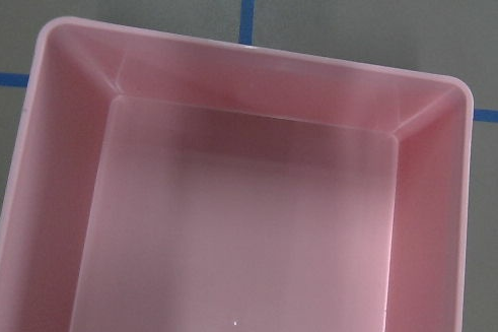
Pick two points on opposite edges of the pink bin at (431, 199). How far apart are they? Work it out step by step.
Physical span ≈ 24.7 cm
Edges: (1, 218), (465, 242)
Span in pixels = √((465 - 1)² + (242 - 218)²) = 465 px
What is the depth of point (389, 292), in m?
0.35
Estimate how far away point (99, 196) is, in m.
0.34
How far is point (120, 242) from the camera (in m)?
0.34
